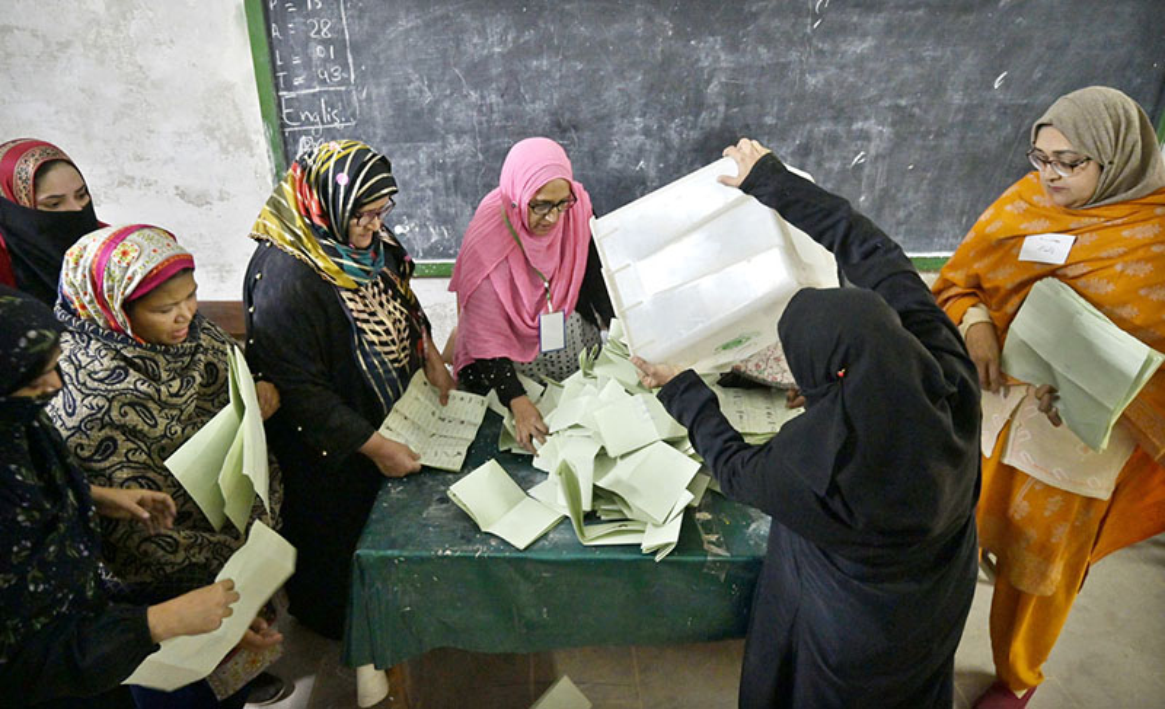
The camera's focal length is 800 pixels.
The Euclidean distance from the pile of ballot papers seen at (607, 457) to the green table cloth seen at (542, 578) measures 0.33 meters.
The camera sees the ballot paper seen at (227, 454) at a depth of 1.66 meters.
The distance from the camera to the woman wearing eyeglasses seen at (335, 358) is 2.07 meters.
The range from the camera to the green table cloth is 1.83 meters.
Out of the pile of ballot papers and the spot at (85, 280), the one further from the camera is the pile of ballot papers.
The spot at (338, 182) lies at roughly 1.96 meters from the camera.
Out of the spot at (123, 491) and the spot at (1164, 219), the one further from the camera is the spot at (1164, 219).
The Euclidean distance from the woman wearing eyeglasses seen at (335, 358) to the ballot paper seen at (227, 454) measures 0.47 meters.
